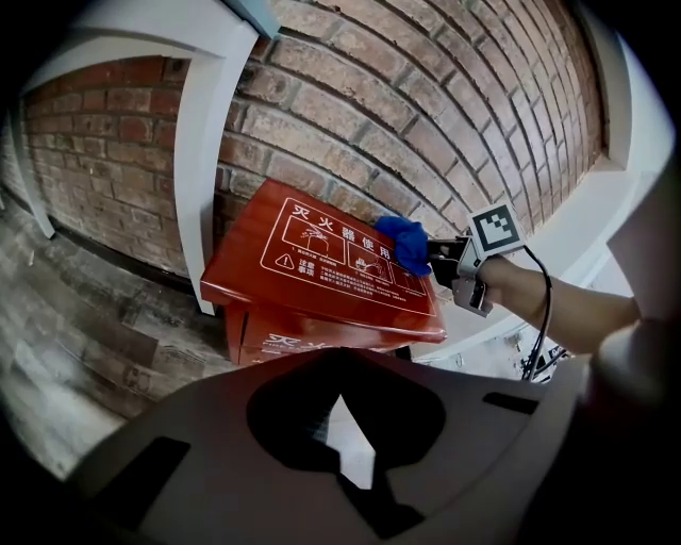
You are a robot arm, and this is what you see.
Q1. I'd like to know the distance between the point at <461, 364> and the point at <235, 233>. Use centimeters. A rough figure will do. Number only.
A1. 93

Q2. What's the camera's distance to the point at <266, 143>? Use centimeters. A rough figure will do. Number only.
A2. 21

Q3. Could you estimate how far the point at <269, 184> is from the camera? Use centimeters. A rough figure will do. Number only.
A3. 21

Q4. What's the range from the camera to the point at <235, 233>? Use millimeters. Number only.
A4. 140

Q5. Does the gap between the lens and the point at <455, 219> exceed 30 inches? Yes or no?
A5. no

